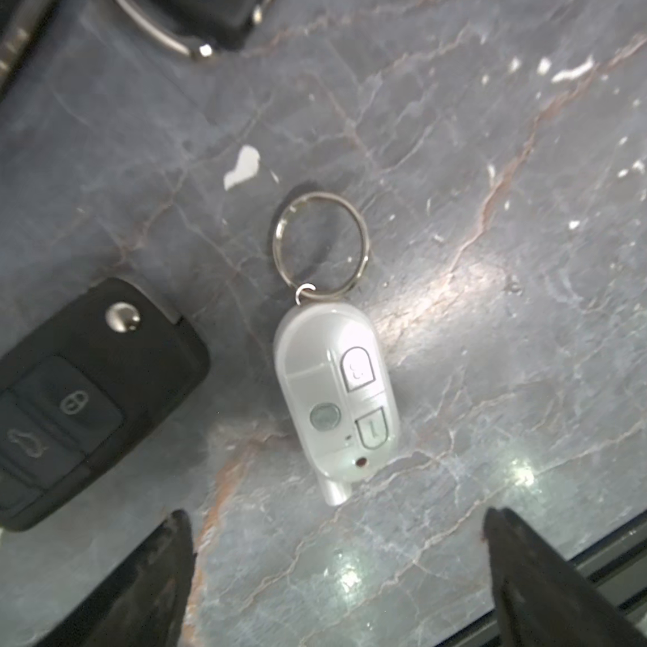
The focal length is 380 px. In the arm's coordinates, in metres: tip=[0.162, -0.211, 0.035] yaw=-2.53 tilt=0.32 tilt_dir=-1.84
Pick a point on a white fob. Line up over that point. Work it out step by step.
White fob: at (338, 402)
Going straight down, the gripper lands at: (323, 476)
Gap right in the image ~ 0.005 m
Gap up in the image ~ 0.022 m
Image right, in the arm's axes = (cos(yaw), sin(yaw)) = (cos(-2.53), sin(-2.53)) = (-0.819, -0.574)
Image up, in the arm's axes = (-sin(yaw), cos(yaw)) = (0.574, -0.819)
Move = gap right * image right + gap up * image up = 0.005 * (-0.819, -0.574) + 0.022 * (0.574, -0.819) = (0.009, -0.021) m
Goal = tip + move = (0.162, -0.211) + (0.009, -0.021) = (0.171, -0.232) m
Length of the move = sqrt(0.009**2 + (-0.021)**2) = 0.023 m
Lined up before moving (within 0.02 m)? 0.023 >= 0.02, so no
